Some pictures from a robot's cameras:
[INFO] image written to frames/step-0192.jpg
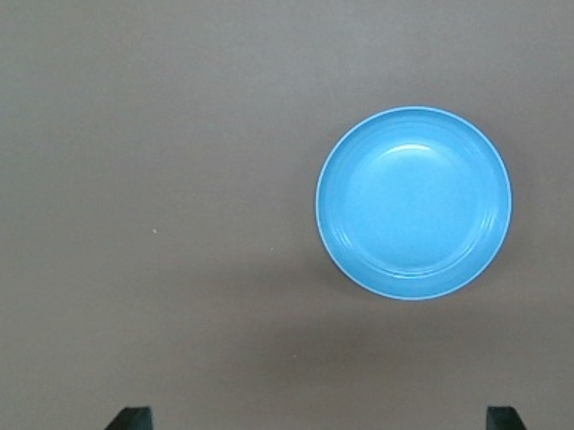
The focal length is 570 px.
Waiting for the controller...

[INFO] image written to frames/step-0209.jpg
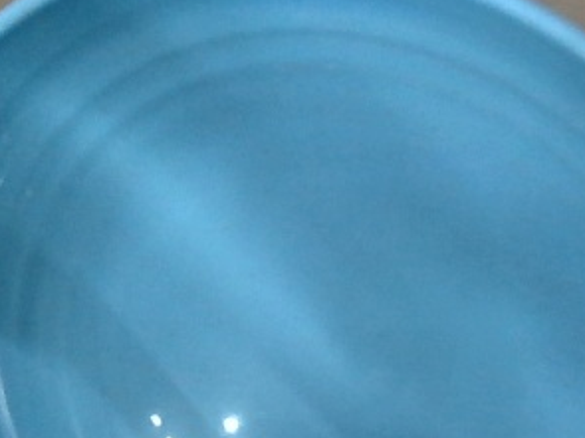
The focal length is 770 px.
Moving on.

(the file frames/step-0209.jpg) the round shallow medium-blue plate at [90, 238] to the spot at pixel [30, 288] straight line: 1.9cm
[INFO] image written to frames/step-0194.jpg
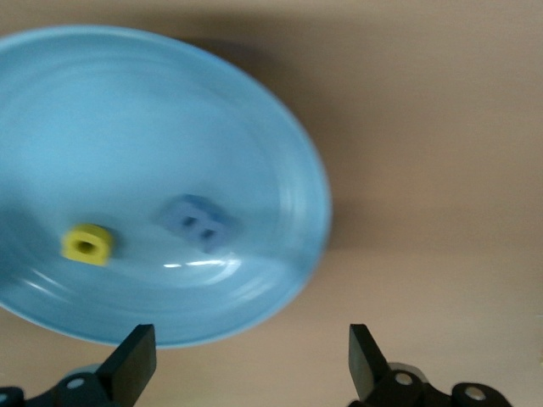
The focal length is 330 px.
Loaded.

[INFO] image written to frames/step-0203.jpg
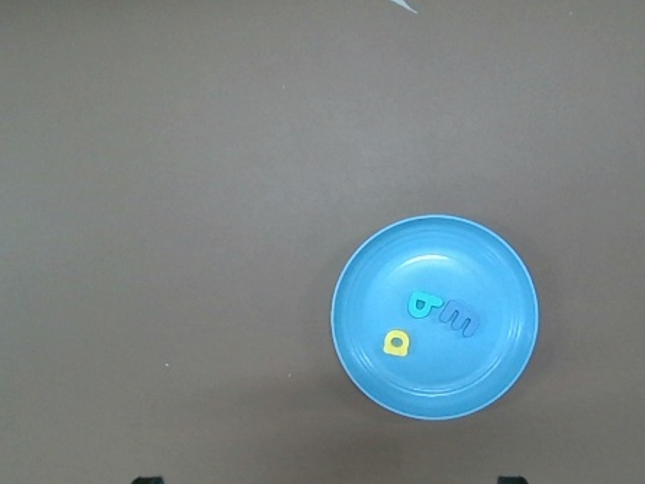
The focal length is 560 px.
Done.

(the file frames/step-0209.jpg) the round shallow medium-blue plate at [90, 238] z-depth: 17.3cm
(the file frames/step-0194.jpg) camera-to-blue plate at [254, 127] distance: 16.3cm
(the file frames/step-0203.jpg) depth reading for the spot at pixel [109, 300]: 59.1cm
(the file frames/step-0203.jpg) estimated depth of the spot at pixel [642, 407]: 52.6cm
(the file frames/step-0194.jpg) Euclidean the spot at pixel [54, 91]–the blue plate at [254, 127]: 9.1cm
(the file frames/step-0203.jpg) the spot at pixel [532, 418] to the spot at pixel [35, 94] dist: 60.1cm
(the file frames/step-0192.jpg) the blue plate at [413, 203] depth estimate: 57.6cm
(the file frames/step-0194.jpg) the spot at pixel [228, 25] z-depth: 14.9cm
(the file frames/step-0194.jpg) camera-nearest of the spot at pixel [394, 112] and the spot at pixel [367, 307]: the spot at pixel [394, 112]
